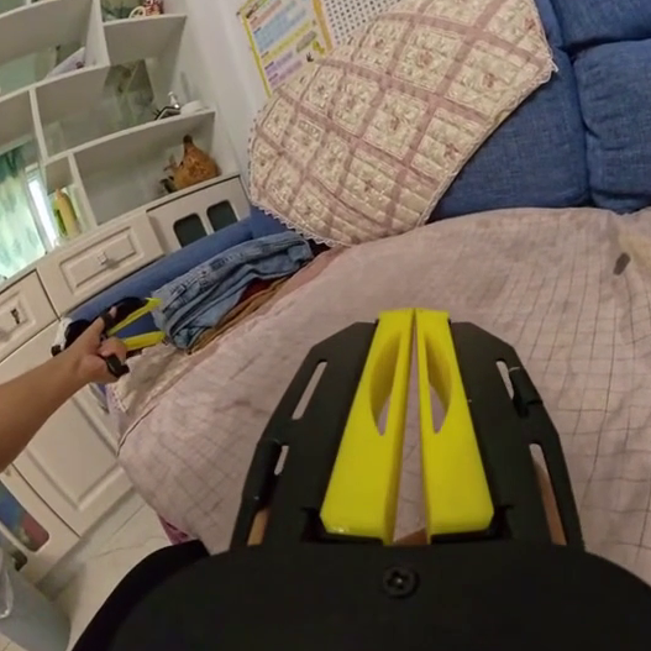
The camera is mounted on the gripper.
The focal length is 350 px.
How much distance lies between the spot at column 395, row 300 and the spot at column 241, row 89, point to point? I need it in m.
About 2.935 m apart.
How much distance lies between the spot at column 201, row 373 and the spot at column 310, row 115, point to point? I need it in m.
About 1.386 m apart.
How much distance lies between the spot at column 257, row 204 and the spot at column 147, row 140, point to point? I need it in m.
About 1.515 m apart.
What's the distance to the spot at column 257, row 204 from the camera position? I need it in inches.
Roughly 84.0 in from the viewpoint.
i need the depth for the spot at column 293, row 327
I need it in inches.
It's about 44.3 in away.
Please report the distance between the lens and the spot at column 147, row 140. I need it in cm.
Close to 268.0 cm.
